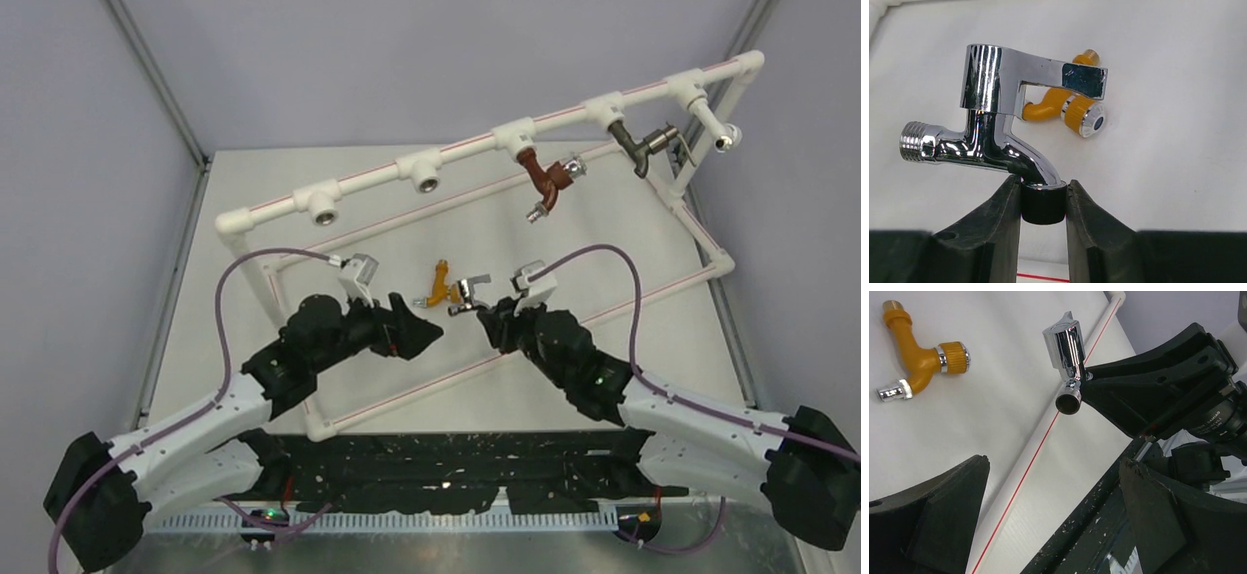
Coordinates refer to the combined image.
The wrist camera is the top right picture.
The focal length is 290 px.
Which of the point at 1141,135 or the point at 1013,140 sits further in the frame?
the point at 1141,135

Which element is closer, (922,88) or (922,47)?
(922,88)

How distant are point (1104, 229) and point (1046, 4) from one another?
1.275ft

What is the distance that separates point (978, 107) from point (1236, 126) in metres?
0.264

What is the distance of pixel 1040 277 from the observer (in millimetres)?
229

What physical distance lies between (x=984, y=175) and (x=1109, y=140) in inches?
5.39

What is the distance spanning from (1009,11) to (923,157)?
1.122ft

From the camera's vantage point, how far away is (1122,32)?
0.362 meters

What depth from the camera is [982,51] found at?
0.121 m

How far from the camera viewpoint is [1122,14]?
0.375 m

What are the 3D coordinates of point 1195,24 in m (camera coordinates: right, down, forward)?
(0.161, -0.138, 0.349)

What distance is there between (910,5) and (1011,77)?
436 mm

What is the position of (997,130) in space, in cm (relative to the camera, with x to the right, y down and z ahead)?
(-2.7, -0.5, 12.7)

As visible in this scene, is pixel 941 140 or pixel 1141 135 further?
pixel 1141 135

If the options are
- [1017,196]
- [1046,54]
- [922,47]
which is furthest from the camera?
[922,47]

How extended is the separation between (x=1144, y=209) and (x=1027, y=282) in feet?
0.398

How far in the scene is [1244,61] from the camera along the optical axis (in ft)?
1.036

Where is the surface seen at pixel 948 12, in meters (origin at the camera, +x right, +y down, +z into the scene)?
(-0.165, -0.195, 0.434)

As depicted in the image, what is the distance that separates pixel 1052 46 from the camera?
37.0 cm

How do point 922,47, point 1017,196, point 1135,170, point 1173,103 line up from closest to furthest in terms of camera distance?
point 1017,196 < point 1135,170 < point 1173,103 < point 922,47

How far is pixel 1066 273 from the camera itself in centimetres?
23.7

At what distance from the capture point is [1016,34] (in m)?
0.390

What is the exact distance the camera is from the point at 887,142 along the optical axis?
13.64 inches
